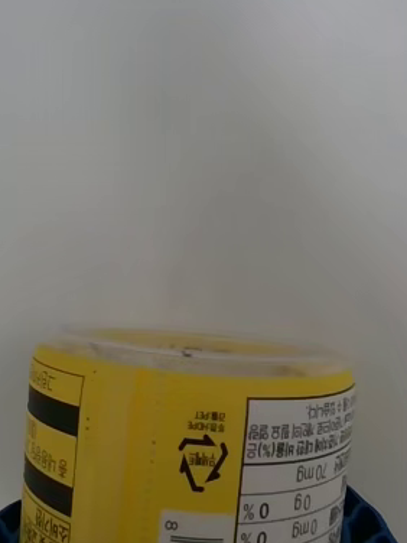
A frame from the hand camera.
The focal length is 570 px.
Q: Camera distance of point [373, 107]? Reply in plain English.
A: Seen from the camera, point [373, 107] lies at a depth of 5.8 in.
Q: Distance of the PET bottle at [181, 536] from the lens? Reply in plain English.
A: The z-distance from the camera to the PET bottle at [181, 536] is 3.4 in.
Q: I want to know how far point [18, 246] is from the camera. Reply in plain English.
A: Seen from the camera, point [18, 246] lies at a depth of 6.3 in.
